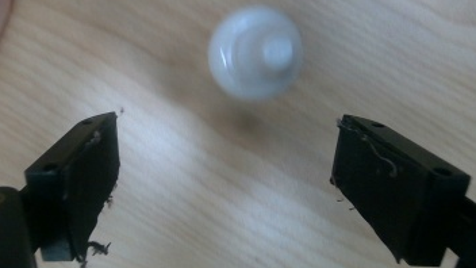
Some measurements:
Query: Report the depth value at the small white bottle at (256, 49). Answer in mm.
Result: 143 millimeters
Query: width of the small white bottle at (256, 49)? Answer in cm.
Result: 4.5 centimeters
